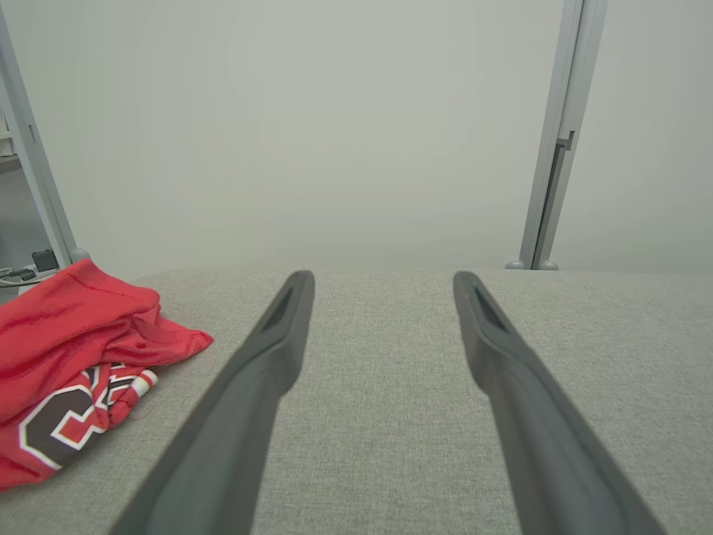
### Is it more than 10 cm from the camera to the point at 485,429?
Yes

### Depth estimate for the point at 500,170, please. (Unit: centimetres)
64.9 cm

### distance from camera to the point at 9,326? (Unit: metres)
0.248 m

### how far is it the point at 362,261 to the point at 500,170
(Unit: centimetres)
33.0 cm

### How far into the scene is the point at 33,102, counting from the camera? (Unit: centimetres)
71.1 cm

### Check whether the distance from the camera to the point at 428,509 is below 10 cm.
No

